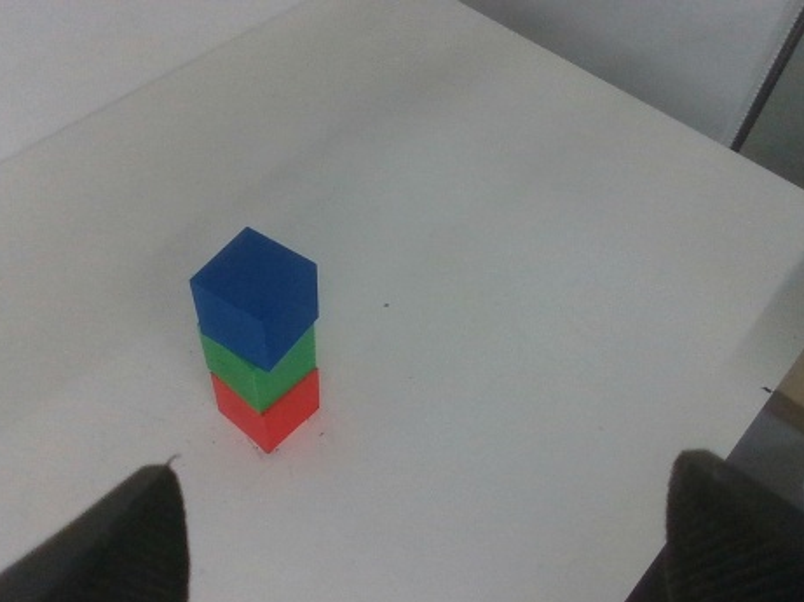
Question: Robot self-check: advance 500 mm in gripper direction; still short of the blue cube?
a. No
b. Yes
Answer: a.

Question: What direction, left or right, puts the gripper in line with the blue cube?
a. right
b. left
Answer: b.

